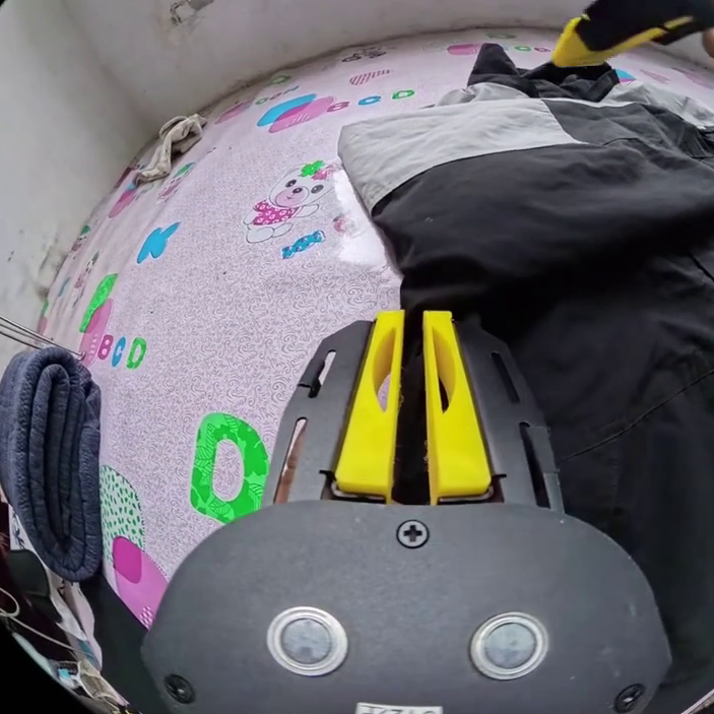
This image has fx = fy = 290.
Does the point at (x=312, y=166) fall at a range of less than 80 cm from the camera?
Yes.
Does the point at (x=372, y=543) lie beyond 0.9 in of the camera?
Yes.
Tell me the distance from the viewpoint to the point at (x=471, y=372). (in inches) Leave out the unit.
3.5
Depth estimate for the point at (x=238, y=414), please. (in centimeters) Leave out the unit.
24.0
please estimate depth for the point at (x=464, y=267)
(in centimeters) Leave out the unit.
16.6
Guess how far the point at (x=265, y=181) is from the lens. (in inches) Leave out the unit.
14.8
